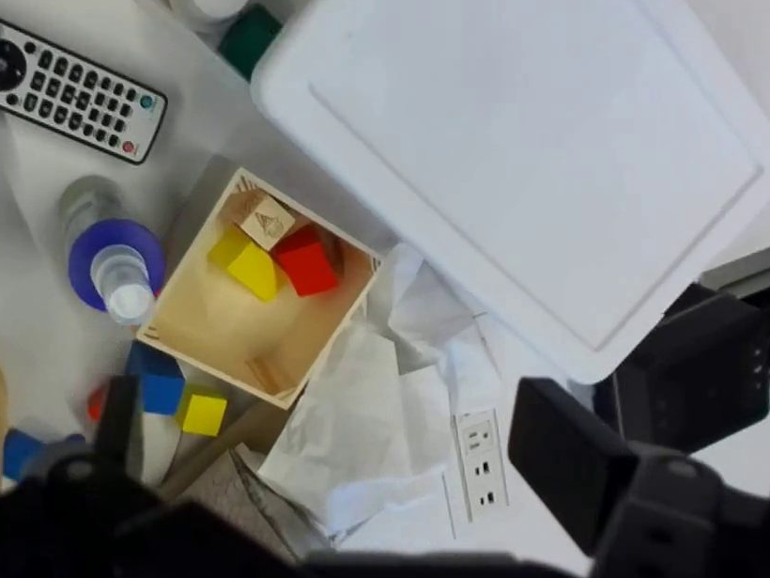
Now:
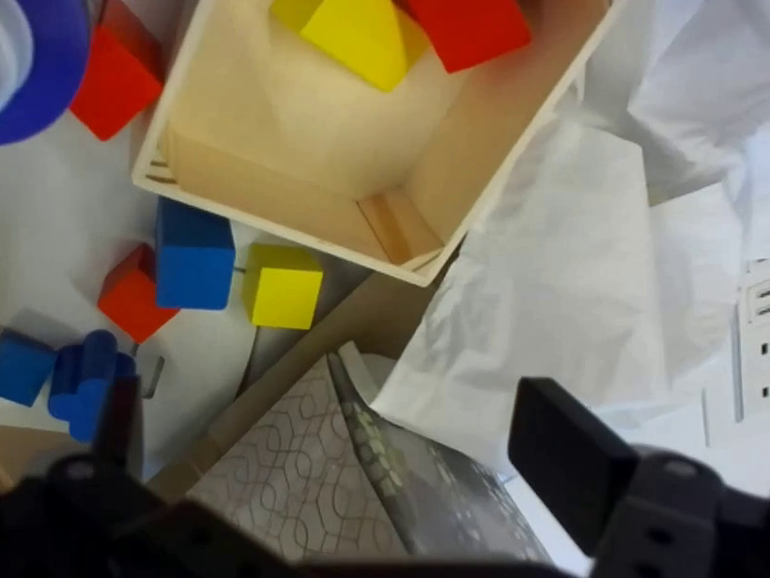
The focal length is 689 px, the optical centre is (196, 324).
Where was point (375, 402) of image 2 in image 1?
[259, 470]
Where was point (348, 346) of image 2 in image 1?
[241, 445]
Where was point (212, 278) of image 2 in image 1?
[171, 395]
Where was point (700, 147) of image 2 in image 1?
[423, 345]
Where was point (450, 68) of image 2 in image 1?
[300, 294]
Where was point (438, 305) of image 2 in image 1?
[294, 419]
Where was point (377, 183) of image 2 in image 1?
[258, 352]
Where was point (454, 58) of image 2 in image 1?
[302, 290]
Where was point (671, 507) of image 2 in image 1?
on the gripper
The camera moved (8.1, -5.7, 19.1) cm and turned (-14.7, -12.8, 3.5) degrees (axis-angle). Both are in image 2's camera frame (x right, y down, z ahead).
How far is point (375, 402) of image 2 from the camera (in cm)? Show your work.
In image 1: (259, 470)
Lens distortion: small
Corrected for the turn = (259, 470) rotated by (14.7, 12.8, -3.5) degrees = (422, 284)
Shift in y = 284 - 402 = -118 px
Pixels from centre = 284 - 324 = -40 px
Depth = (focal length * move down - pixels from centre * move ahead) / shift = (689 * (-5.7) - (-40) * 19.1) / (-118) = (-3927.3 - (-764)) / (-118) = -3163.3 / (-118) = 26.8 cm
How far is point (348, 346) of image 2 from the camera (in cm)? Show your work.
In image 1: (241, 445)
Lens distortion: small
Corrected for the turn = (241, 445) rotated by (14.7, 12.8, -3.5) degrees = (402, 260)
Shift in y = 260 - 346 = -86 px
Pixels from centre = 260 - 324 = -64 px
Depth = (focal length * move down - pixels from centre * move ahead) / shift = (689 * (-5.7) - (-64) * 19.1) / (-86) = (-3927.3 - (-1222.4)) / (-86) = -2704.9 / (-86) = 31.5 cm
